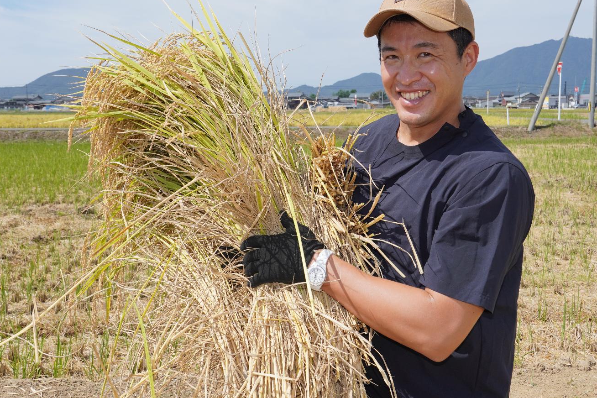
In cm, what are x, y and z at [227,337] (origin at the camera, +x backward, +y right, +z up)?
(-135, -16, -31)

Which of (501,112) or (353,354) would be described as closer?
(353,354)

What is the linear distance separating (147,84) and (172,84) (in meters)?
0.07

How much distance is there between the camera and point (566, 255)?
560cm

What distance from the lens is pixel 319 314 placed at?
131 centimetres

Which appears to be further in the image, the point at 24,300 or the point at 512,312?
the point at 24,300

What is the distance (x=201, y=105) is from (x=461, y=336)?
0.85 meters

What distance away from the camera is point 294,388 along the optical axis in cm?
128

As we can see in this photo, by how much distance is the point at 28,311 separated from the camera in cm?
418

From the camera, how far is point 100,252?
5.02 ft

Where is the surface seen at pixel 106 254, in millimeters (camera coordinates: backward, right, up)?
(-2119, -679, -196)

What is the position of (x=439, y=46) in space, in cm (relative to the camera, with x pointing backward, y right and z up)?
(-136, 33, 36)

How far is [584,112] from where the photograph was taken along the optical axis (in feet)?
138

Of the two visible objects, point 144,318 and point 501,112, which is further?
point 501,112

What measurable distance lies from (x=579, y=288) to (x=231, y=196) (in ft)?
13.3

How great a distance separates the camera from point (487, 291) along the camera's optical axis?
3.82 feet

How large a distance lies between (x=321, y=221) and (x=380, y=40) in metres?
0.48

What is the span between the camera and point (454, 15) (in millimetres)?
1305

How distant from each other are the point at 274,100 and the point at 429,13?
483 mm

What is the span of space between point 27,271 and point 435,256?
4587mm

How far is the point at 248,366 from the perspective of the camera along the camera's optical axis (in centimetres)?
134

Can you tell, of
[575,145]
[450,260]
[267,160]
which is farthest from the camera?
[575,145]

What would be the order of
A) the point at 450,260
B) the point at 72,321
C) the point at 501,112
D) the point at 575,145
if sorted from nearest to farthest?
the point at 450,260 < the point at 72,321 < the point at 575,145 < the point at 501,112
